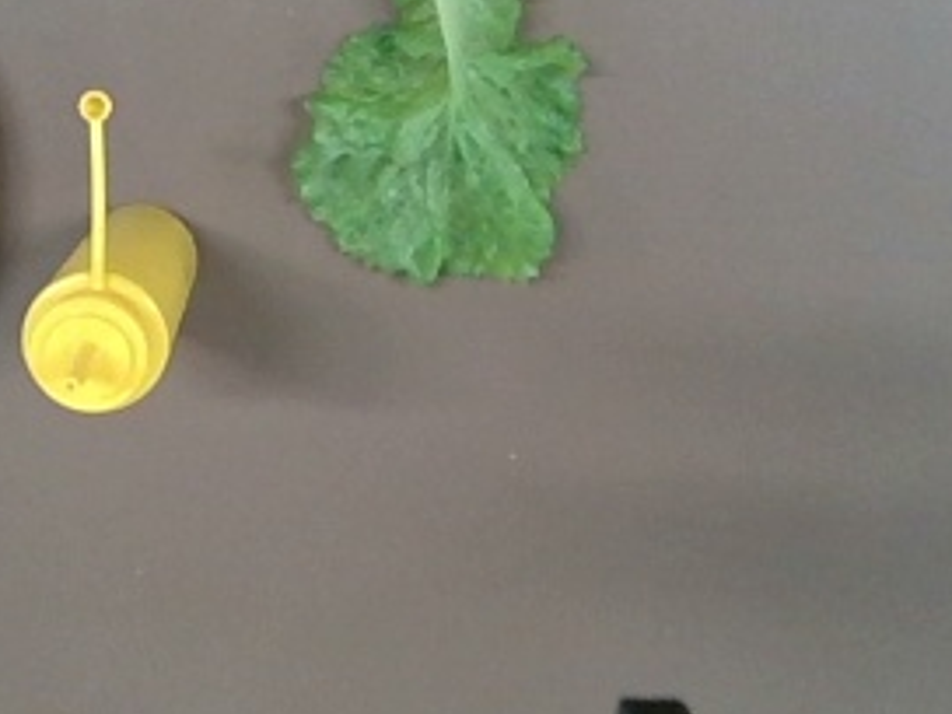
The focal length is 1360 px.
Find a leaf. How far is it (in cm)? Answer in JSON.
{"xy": [446, 124], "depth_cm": 54.4}
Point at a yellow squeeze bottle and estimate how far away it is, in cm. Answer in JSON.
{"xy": [106, 320], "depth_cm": 43.0}
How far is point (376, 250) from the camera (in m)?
0.569
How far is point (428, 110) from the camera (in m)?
0.543
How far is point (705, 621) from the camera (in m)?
0.601
